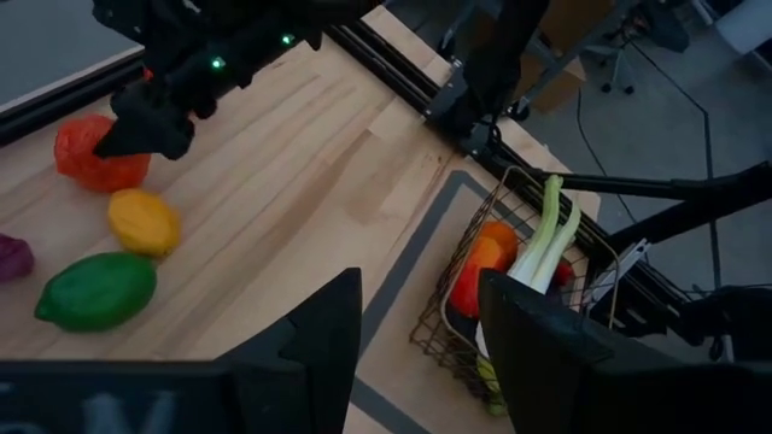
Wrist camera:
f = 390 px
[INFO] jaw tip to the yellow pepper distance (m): 0.36
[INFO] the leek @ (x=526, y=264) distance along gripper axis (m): 0.30
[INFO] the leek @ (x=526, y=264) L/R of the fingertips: right
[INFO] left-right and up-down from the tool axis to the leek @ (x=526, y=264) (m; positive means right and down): [0.15, 0.14]
